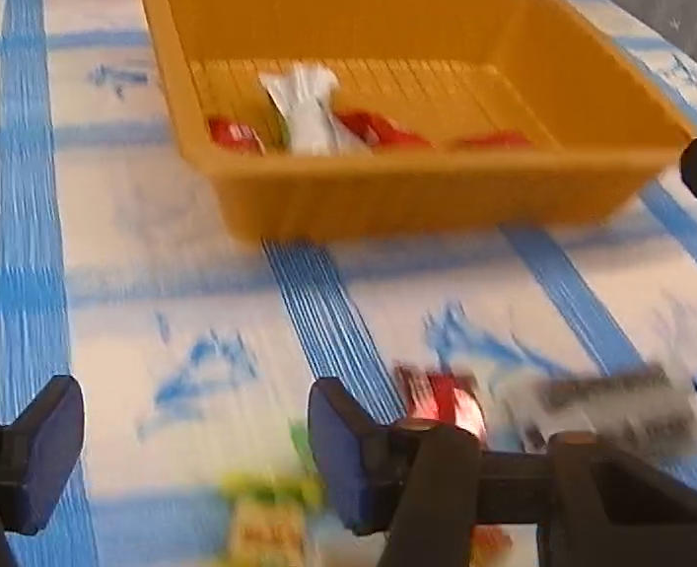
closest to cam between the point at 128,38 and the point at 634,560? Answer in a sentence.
Of the point at 128,38 and the point at 634,560, nearest the camera position is the point at 634,560.
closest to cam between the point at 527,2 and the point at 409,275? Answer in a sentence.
Looking at the point at 527,2 and the point at 409,275, the camera sits closer to the point at 409,275.
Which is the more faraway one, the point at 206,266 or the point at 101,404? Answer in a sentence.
Of the two, the point at 206,266 and the point at 101,404, the farther is the point at 206,266.
